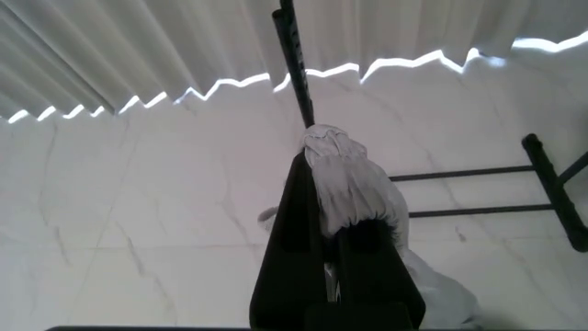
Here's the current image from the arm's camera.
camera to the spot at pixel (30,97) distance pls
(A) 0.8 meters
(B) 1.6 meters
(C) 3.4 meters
B
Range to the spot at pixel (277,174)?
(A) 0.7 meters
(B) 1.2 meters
B
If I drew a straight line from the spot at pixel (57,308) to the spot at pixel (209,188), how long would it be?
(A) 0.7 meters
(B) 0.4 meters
A
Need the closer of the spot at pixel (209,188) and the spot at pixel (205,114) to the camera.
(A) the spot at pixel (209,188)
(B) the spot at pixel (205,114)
A
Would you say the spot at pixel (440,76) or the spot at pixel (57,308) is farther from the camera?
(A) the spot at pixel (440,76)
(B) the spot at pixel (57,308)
A
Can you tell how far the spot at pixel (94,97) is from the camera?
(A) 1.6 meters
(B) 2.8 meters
A
